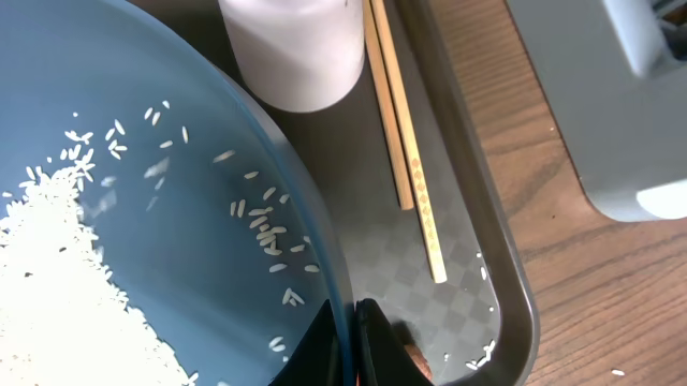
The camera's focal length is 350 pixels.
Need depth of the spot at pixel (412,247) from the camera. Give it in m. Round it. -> 0.21 meters.
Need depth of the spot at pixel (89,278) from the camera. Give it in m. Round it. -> 0.14 meters.
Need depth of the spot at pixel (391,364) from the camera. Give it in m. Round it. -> 0.06 meters.
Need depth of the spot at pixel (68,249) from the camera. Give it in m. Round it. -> 0.14 meters.
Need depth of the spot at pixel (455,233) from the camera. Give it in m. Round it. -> 0.21 meters.
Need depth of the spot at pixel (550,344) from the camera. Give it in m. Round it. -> 0.21 meters.
